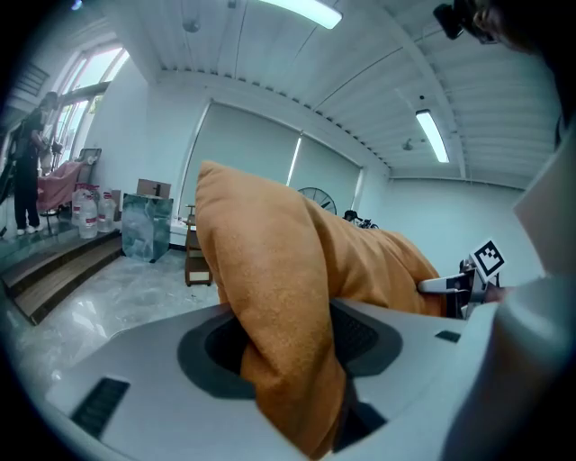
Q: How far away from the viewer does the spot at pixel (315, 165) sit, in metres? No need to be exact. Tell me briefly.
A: That's 2.6 m.
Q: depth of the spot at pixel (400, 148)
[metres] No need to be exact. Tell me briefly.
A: 2.1 m or so.
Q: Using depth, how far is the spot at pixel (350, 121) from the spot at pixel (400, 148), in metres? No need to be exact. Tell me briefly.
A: Looks like 1.2 m.
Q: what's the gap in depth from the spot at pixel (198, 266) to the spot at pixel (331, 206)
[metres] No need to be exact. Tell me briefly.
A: Something like 0.4 m.
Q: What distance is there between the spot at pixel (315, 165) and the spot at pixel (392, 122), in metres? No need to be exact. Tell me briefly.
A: Best guess: 1.6 m.
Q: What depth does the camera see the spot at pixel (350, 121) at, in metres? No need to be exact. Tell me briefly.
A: Looks like 2.0 m.
